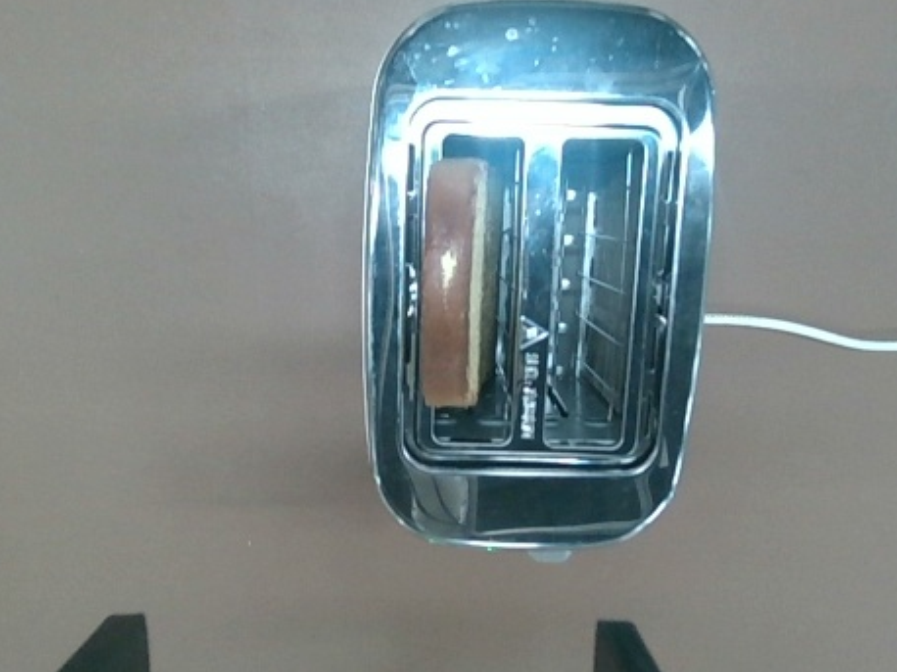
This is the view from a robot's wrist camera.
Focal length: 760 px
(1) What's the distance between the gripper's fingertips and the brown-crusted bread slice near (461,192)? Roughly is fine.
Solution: About 18 cm.
